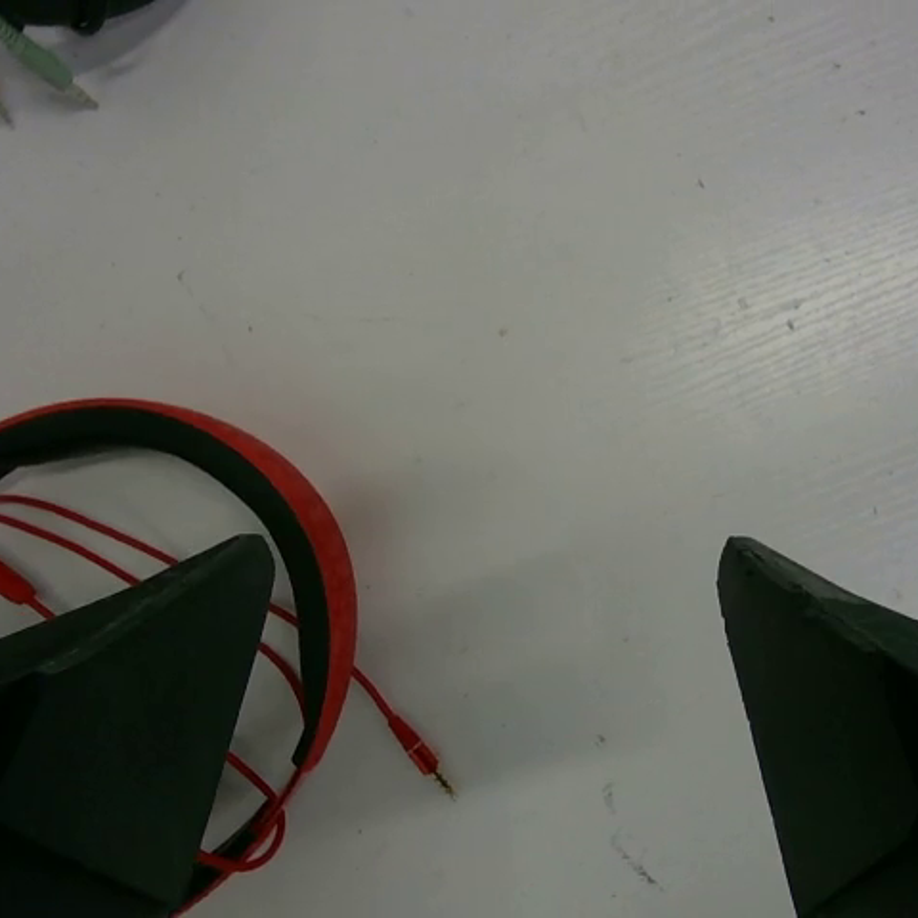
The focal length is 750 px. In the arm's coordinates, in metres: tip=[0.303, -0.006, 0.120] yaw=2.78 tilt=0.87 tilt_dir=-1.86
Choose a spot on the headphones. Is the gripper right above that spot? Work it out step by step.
Headphones: pixel (96, 425)
Spot straight below the gripper: (536, 509)
Gap right in the picture ≈ -0.143 m
Gap up in the picture ≈ 0.030 m
Picture right, in the arm's axes = (cos(yaw), sin(yaw)) = (cos(2.78), sin(2.78)) = (-0.935, 0.354)
Picture up, in the arm's axes = (-sin(yaw), cos(yaw)) = (-0.354, -0.935)
Move = gap right * picture right + gap up * picture up = -0.143 * (-0.935, 0.354) + 0.030 * (-0.354, -0.935) = (0.123, -0.079) m
Target = tip + move = (0.303, -0.006) + (0.123, -0.079) = (0.426, -0.085) m
Length of the move = sqrt(0.123^2 + (-0.079)^2) = 0.146 m
Lined up (within 0.02 m)? 0.146 >= 0.02, so no
